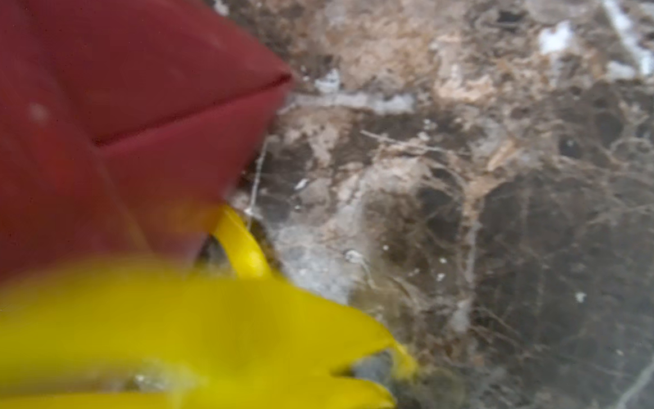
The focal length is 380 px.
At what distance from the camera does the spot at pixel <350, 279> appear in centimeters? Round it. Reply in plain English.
The depth at the spot at pixel <350, 279> is 11 centimetres.

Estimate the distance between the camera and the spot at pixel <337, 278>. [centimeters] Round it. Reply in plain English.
The depth of the spot at pixel <337, 278> is 11 centimetres.

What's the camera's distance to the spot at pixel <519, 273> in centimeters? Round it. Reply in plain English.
The spot at pixel <519, 273> has a depth from the camera of 9 centimetres.

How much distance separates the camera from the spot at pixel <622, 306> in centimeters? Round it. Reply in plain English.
The depth at the spot at pixel <622, 306> is 9 centimetres.

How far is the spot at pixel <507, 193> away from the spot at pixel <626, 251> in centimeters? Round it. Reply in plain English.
The distance separating the spot at pixel <507, 193> and the spot at pixel <626, 251> is roughly 3 centimetres.

